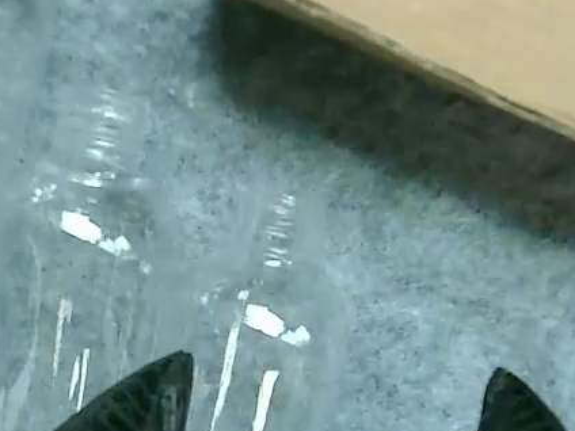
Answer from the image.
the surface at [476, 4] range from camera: 14 centimeters.
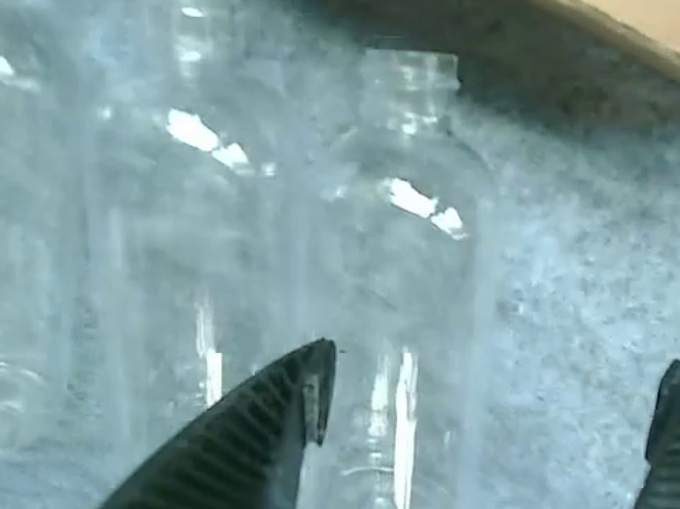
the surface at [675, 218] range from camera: 15 centimeters.
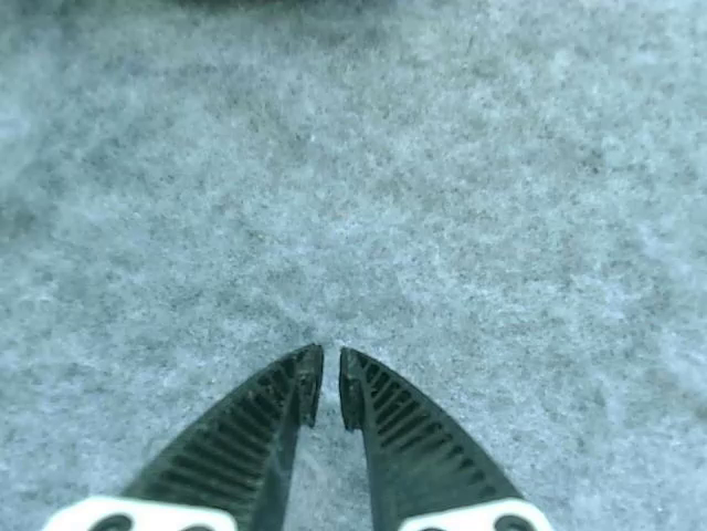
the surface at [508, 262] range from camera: 14 centimeters.
